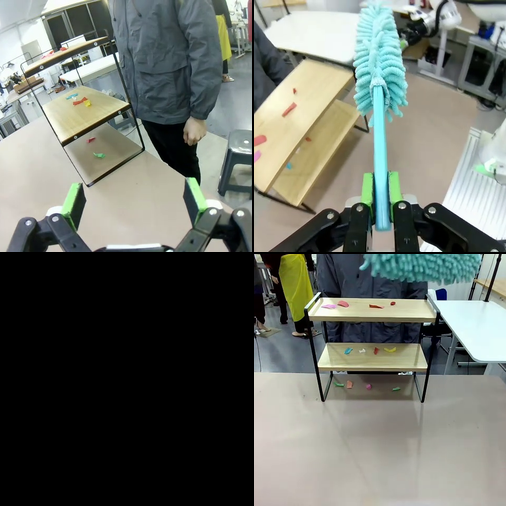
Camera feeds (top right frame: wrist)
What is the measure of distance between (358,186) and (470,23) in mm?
1719

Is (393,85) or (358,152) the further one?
(358,152)

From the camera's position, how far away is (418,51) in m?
2.331

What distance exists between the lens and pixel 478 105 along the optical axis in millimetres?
1902

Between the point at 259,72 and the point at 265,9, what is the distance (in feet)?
7.294

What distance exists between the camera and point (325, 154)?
0.596 meters

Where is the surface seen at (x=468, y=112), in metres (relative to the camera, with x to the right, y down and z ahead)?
(0.422, -0.065, 0.844)

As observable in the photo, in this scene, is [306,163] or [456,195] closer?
[306,163]

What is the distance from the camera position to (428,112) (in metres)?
0.854

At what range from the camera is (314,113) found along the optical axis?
1.503ft

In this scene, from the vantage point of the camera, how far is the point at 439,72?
207.9 centimetres

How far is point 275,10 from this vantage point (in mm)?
1796

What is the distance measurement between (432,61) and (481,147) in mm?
1612

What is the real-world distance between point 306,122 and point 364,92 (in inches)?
11.73

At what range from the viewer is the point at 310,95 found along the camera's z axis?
49.0 cm

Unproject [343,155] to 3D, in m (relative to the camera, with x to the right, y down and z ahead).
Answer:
(-0.149, 0.122, 0.767)

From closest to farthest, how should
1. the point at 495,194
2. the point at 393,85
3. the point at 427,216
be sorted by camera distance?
the point at 427,216
the point at 393,85
the point at 495,194

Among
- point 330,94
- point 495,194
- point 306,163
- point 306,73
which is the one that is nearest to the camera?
point 330,94

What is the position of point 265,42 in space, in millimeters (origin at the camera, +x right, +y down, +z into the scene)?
(-488, -368, 666)

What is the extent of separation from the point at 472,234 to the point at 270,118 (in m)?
0.521

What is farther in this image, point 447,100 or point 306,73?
point 447,100

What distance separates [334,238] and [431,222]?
0.180ft

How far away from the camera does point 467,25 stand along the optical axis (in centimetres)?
146.6
